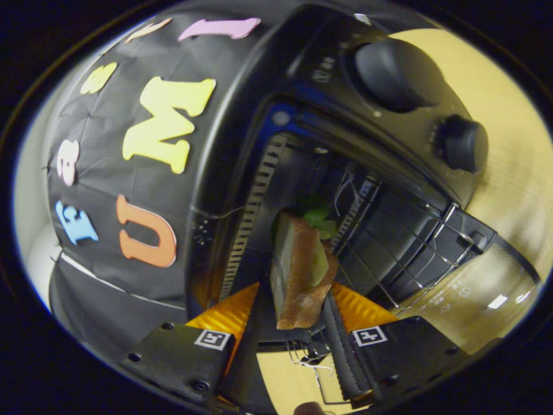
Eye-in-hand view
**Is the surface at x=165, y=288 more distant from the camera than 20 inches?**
yes

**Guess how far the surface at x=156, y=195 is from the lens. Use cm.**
54.4 centimetres

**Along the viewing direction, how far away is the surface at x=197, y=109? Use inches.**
18.1 inches

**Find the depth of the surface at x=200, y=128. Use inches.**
18.9 inches

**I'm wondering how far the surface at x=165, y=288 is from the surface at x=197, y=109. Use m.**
0.818 metres

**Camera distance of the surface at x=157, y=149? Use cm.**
49.8 centimetres

